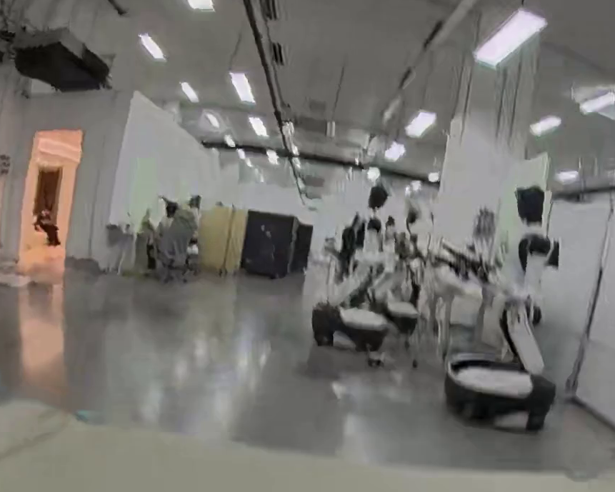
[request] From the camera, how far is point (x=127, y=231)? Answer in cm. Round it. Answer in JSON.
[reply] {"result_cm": 650}
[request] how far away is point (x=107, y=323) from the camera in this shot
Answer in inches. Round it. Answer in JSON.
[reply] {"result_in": 139}
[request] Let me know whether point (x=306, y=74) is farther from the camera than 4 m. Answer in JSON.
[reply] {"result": true}
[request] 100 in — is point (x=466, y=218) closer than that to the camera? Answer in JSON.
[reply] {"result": false}
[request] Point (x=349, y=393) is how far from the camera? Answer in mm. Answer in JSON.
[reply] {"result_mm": 2569}
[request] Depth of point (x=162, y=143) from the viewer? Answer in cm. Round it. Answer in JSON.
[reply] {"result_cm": 754}
